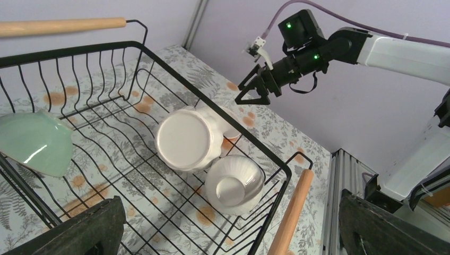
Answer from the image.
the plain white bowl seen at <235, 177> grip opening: 0.110 m
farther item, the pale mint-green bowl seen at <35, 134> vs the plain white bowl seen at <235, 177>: the plain white bowl
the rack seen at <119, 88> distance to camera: 0.573 m
